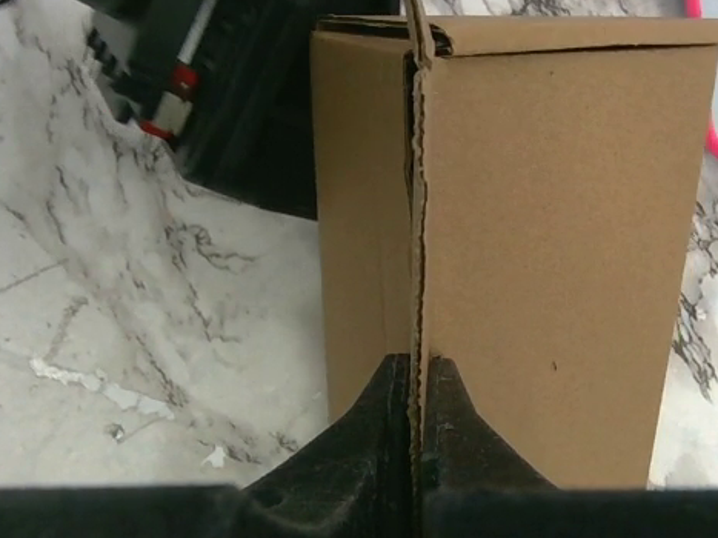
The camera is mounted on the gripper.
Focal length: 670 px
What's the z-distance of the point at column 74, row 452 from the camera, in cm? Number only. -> 25.5
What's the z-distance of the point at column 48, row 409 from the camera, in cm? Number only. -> 25.7
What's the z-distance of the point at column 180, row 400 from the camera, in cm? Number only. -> 26.1
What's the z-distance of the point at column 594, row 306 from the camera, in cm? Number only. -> 16.9
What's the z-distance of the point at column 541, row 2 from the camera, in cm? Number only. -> 30.3
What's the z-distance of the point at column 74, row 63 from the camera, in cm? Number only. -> 27.8
